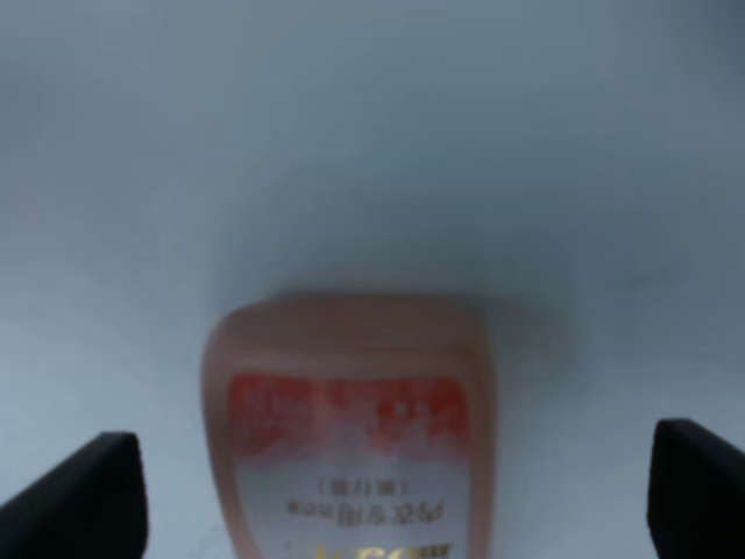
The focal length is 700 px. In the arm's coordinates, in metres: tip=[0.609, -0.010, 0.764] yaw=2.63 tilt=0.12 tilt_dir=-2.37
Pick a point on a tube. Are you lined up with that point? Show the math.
Tube: pixel (350, 420)
Where the gripper would land: (398, 464)
Offset right in the image: about -0.008 m
Offset up in the image: about 0.009 m
Image right, in the arm's axes = (cos(yaw), sin(yaw)) = (cos(2.63), sin(2.63)) = (-0.872, 0.490)
Image up, in the arm's axes = (-sin(yaw), cos(yaw)) = (-0.490, -0.872)
Move = offset right * image right + offset up * image up = -0.008 * (-0.872, 0.490) + 0.009 * (-0.490, -0.872) = (0.003, -0.012) m
Goal = tip + move = (0.609, -0.010) + (0.003, -0.012) = (0.612, -0.022) m
Distance to move = sqrt(0.003^2 + (-0.012)^2) = 0.012 m
Lined up (within 0.02 m)? 0.012 < 0.02, so yes
